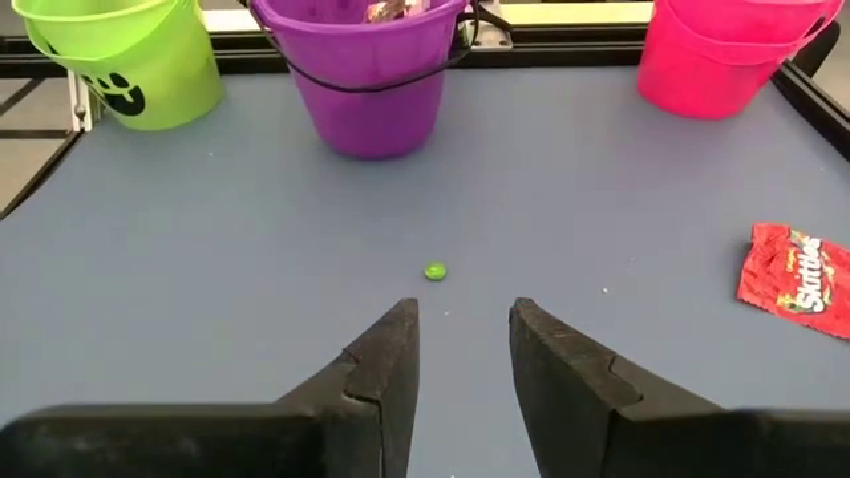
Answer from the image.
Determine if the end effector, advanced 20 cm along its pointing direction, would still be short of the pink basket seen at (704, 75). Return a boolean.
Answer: true
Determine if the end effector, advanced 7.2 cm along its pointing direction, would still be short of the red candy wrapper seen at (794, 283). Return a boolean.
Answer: true
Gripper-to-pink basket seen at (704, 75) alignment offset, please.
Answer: right: 24.4 cm; up: 6.1 cm
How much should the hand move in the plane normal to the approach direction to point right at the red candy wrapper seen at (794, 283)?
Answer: right: 23.8 cm; down: 7.3 cm
